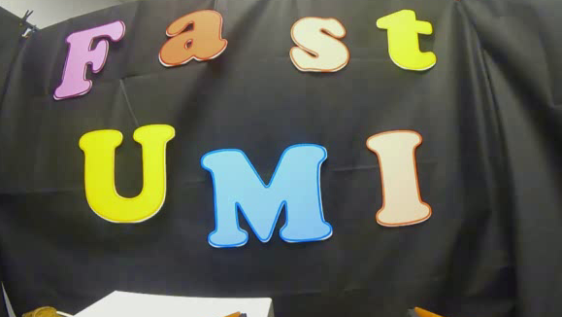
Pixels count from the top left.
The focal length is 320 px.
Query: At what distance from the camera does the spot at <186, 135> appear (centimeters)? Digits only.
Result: 87
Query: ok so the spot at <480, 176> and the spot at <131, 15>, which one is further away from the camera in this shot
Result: spot at <131, 15>
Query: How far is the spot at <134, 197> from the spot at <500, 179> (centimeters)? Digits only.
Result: 107
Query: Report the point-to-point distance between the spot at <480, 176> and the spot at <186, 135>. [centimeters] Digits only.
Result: 87
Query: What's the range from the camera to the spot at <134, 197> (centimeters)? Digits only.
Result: 83
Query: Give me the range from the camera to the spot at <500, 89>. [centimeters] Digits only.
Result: 77
